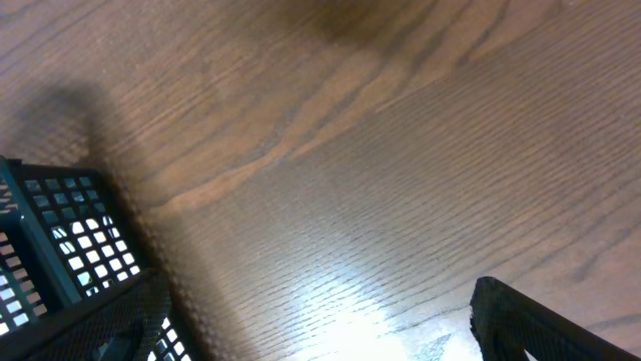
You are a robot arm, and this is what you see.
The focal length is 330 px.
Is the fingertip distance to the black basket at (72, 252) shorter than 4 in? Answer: No
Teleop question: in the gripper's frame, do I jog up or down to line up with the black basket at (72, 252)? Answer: Down
